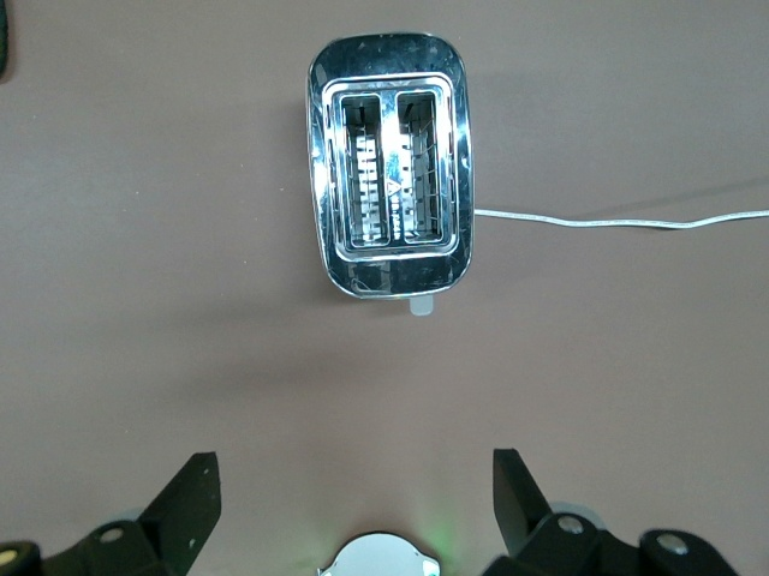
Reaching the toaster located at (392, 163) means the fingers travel 18 mm right, 147 mm up and 298 mm forward.
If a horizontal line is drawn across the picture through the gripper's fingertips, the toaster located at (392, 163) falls above it.
